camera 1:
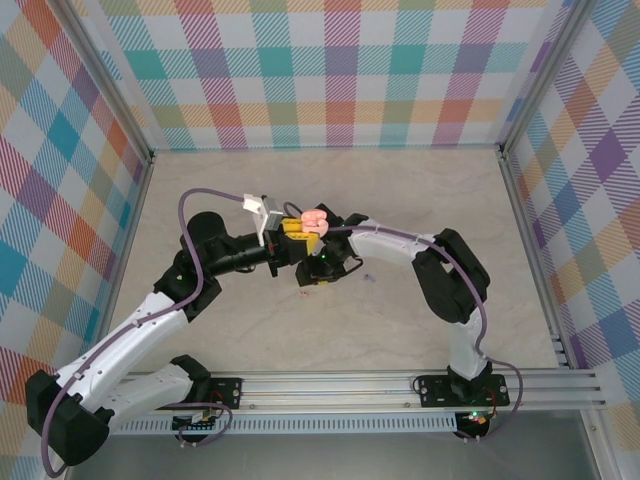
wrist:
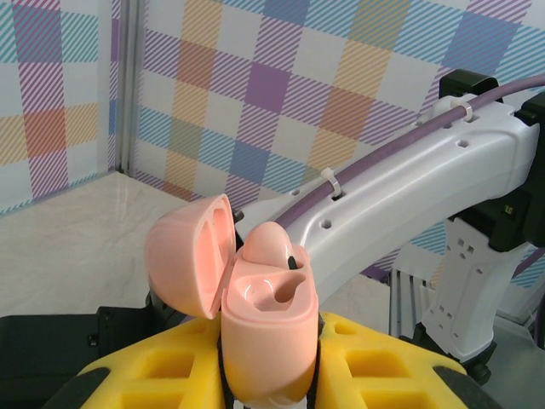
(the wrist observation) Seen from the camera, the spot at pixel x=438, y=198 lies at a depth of 191 mm.
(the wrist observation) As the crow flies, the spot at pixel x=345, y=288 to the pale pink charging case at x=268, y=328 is 643 mm.
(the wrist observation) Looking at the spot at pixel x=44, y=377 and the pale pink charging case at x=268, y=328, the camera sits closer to the pale pink charging case at x=268, y=328.
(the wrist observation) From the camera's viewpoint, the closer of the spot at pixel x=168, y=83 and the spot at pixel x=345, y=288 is the spot at pixel x=345, y=288.
